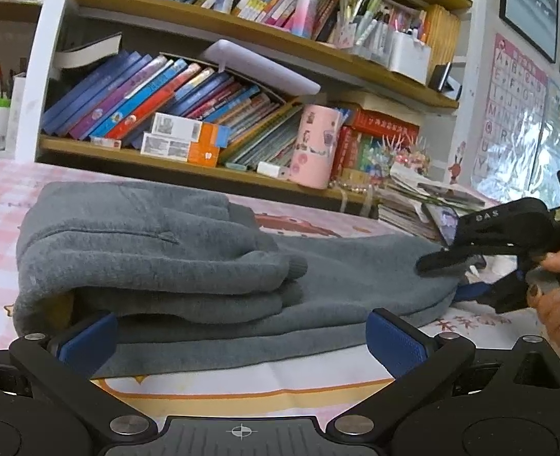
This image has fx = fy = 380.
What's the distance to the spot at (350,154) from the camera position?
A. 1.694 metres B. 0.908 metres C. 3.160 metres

B. 0.908 metres

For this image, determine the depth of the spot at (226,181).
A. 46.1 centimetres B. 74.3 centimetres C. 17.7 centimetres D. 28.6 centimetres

B. 74.3 centimetres

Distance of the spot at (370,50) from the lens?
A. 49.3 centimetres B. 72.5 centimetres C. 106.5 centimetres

B. 72.5 centimetres

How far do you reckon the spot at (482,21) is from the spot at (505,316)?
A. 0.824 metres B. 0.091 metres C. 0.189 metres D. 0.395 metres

A. 0.824 metres

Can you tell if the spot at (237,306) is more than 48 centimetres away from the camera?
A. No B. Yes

A. No

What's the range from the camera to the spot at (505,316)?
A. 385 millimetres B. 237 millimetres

A. 385 millimetres

